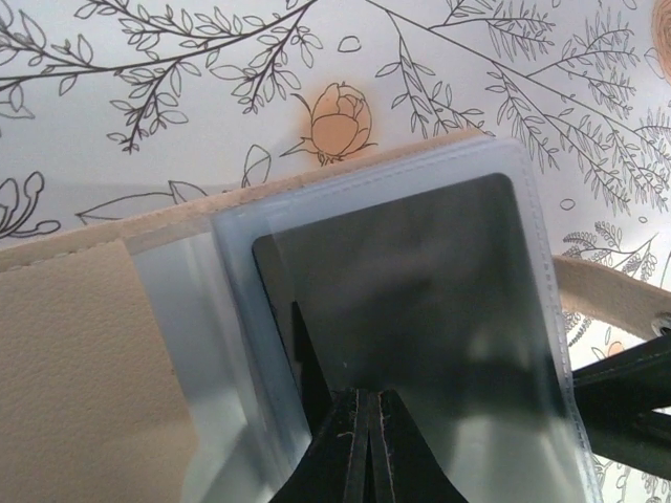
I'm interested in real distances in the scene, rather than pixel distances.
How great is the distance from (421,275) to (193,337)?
4.8 centimetres

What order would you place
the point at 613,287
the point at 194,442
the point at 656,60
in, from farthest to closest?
the point at 656,60 > the point at 613,287 > the point at 194,442

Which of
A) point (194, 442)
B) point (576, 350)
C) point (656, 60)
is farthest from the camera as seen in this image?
point (656, 60)

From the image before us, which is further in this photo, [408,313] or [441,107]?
[441,107]

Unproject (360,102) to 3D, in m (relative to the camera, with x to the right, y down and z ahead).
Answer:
(0.006, -0.038, 0.114)

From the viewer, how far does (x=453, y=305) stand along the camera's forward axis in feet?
0.32

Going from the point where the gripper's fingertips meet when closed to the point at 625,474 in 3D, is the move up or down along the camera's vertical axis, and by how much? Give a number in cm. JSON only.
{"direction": "down", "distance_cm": 5.0}

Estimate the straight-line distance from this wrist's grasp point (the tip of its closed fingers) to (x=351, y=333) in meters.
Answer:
0.02

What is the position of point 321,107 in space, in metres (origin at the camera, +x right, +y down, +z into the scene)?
(-0.003, -0.034, 0.109)

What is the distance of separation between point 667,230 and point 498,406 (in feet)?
0.44

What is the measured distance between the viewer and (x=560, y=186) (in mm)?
148

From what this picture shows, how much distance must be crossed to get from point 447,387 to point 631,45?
15.9 centimetres

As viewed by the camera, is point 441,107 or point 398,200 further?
point 441,107

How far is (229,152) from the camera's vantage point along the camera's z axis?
0.324 feet

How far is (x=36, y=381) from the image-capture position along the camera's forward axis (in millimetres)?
77

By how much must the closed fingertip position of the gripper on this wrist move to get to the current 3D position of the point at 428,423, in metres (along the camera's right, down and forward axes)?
(0.013, 0.004, 0.005)

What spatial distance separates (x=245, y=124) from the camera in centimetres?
10.0

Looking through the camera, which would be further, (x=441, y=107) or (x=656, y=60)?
(x=656, y=60)

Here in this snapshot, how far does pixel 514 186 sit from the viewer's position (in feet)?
0.33

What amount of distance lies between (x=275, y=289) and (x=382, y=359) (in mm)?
27

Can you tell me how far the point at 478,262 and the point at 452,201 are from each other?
0.01 metres

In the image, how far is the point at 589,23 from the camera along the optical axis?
0.514ft

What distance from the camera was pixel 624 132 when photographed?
0.544 ft

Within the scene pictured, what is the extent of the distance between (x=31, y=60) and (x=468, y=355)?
103 mm

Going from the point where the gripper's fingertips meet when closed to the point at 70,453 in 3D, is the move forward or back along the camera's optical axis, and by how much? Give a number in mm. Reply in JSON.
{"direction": "back", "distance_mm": 19}

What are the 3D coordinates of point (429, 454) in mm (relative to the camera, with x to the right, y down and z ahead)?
(14, 29, 64)

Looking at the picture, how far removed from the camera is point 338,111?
0.363 ft
